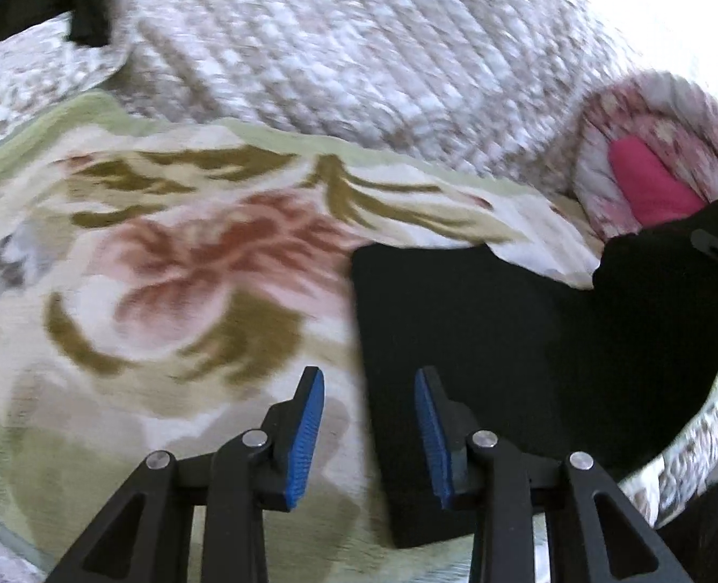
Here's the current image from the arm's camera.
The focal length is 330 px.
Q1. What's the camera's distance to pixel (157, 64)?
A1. about 32.1 cm

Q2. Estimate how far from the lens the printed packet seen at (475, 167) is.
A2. The camera can't see the printed packet from here.

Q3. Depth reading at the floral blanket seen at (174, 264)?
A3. about 21.3 cm

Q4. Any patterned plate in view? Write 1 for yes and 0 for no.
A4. 0

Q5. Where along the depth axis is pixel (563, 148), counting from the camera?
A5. about 50.7 cm

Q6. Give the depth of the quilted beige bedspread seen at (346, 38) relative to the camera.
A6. about 38.3 cm

